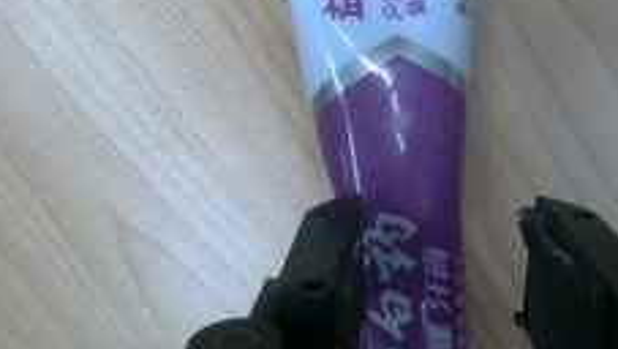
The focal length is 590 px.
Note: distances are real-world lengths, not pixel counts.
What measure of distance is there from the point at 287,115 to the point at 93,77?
1.72 inches

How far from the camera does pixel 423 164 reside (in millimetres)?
115

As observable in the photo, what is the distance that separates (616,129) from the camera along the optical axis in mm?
131

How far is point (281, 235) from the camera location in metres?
0.141

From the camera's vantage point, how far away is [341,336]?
7.4 centimetres

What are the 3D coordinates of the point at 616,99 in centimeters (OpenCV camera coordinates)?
(7.1, -1.8, 13.0)

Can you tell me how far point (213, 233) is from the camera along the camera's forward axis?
0.143 meters

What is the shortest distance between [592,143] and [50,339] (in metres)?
0.138

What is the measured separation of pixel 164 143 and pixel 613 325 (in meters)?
0.105

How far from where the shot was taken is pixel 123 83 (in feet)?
0.462

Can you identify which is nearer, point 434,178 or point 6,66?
point 434,178

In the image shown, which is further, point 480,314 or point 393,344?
point 480,314

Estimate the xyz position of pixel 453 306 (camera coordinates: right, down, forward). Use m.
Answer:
(0.029, 0.027, 0.115)

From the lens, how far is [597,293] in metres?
0.070

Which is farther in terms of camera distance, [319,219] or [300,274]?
[319,219]

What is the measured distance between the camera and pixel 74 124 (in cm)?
14.3

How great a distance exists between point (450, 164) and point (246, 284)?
58mm

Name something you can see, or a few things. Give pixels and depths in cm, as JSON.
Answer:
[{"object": "table", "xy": [17, 167], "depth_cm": 14.5}, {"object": "toothpaste tube", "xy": [398, 233], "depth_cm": 11.3}]
